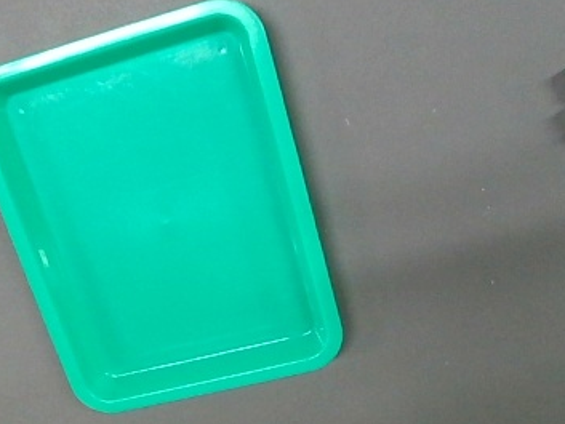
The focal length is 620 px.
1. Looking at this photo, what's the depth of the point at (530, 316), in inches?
23 inches.
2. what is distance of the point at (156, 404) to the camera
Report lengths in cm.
58 centimetres.
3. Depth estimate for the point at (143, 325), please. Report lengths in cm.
59 centimetres.
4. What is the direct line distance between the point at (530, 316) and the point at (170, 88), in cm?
38 centimetres.
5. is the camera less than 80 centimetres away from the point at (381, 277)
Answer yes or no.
Yes.
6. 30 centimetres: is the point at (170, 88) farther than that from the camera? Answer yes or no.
Yes.
